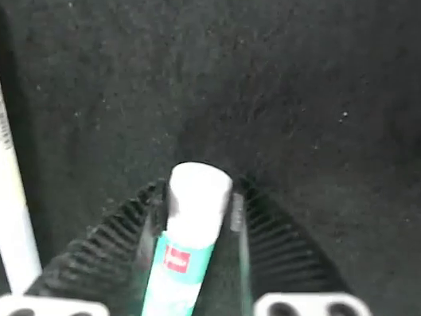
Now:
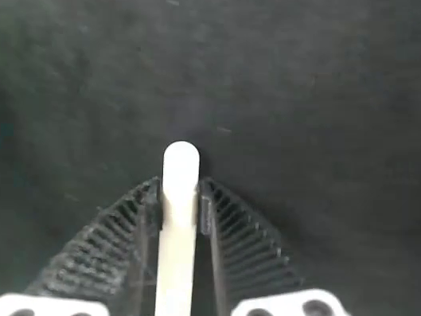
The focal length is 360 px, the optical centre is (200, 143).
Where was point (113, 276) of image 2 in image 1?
moved
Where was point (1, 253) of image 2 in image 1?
out of view
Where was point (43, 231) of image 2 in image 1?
out of view
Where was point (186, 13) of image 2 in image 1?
out of view
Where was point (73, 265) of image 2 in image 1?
on the gripper
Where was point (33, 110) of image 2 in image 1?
out of view
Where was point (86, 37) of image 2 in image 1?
out of view
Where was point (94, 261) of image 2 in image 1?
moved
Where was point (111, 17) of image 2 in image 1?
out of view
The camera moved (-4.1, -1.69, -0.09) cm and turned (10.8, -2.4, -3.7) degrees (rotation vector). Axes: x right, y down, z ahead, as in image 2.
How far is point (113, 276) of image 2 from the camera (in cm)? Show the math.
In image 1: it moved, so can't triangulate
Estimated depth ≈ 8.8 cm
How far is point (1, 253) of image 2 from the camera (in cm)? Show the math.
In image 1: out of view, so can't triangulate
Estimated depth ≈ 14.4 cm
